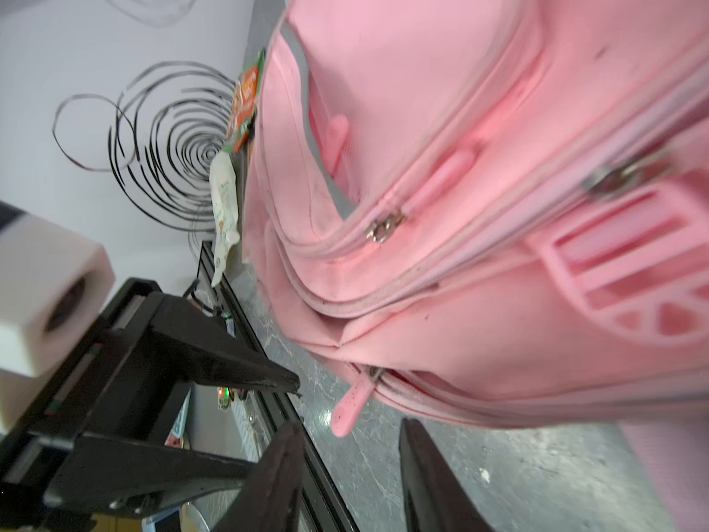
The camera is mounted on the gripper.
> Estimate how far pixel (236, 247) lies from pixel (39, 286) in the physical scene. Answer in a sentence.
It comes to 17.4 inches.
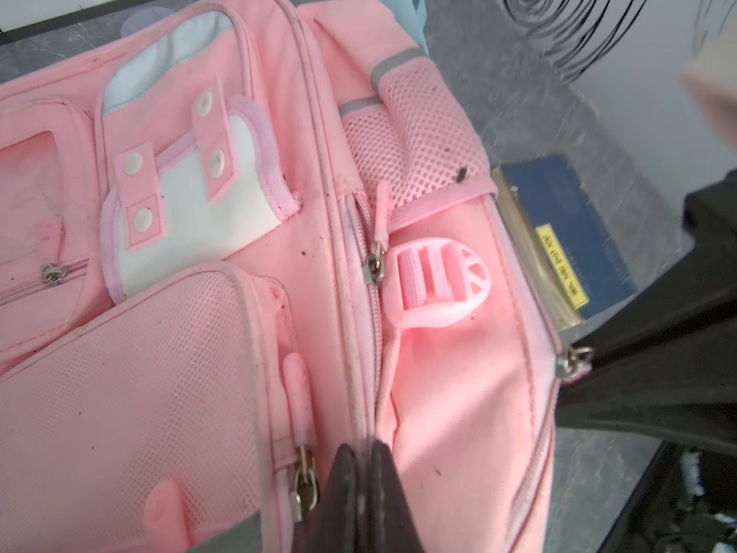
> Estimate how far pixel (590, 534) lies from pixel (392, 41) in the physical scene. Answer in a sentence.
It comes to 16.5 inches.
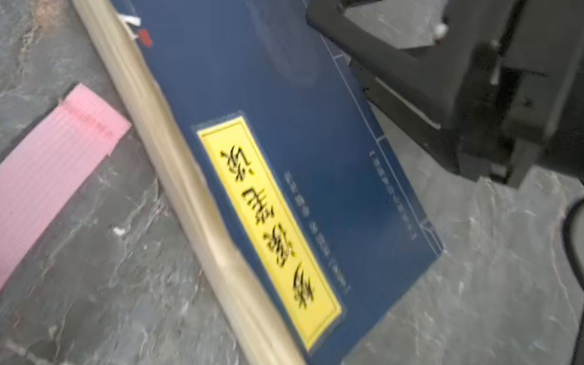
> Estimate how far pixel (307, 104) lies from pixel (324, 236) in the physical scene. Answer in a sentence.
It comes to 2.4 inches.
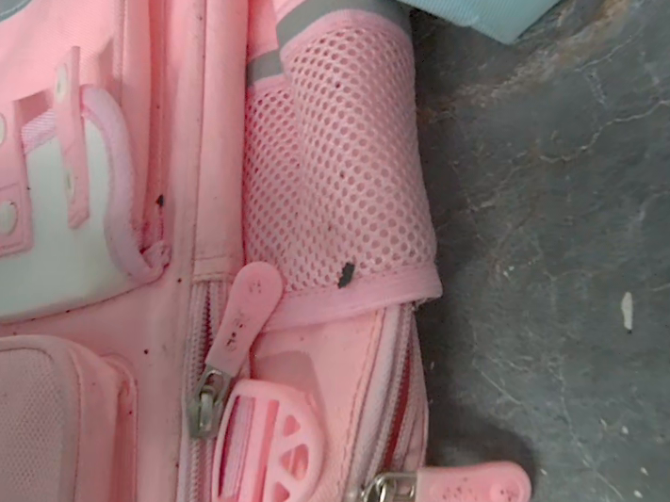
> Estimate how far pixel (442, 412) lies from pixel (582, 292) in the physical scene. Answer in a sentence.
It comes to 2.1 inches.
